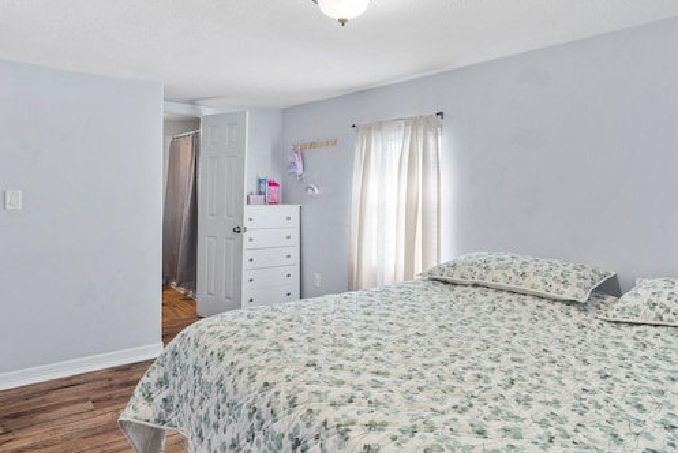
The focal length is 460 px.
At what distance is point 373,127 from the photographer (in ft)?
12.5

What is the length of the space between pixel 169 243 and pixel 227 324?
4.38m

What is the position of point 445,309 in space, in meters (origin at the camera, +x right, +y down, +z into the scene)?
(0.50, 0.38, 2.14)

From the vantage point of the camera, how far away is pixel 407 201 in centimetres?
351

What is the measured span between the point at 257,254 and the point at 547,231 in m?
2.55

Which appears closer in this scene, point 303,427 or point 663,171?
point 303,427

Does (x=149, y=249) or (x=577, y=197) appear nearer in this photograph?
(x=577, y=197)

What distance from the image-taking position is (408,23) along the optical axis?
7.69 ft

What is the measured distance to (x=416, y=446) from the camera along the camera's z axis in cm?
99

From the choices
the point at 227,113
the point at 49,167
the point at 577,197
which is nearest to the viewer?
the point at 577,197

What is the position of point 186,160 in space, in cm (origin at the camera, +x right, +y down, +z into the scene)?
(-181, -79, 550)

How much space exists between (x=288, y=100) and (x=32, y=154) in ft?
7.01

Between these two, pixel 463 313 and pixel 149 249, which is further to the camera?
pixel 149 249

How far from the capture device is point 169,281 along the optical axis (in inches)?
234

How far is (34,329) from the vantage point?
317 centimetres

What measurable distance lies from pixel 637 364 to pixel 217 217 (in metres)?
3.66

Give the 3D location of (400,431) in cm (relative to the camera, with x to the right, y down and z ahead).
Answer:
(14, 46, 105)

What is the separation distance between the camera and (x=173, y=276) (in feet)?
19.0

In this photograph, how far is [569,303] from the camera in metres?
2.23

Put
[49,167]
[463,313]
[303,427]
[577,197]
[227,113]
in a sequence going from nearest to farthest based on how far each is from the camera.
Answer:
1. [303,427]
2. [463,313]
3. [577,197]
4. [49,167]
5. [227,113]

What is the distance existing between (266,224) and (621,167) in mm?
2955

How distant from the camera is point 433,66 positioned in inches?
124

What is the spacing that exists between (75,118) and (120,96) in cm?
35
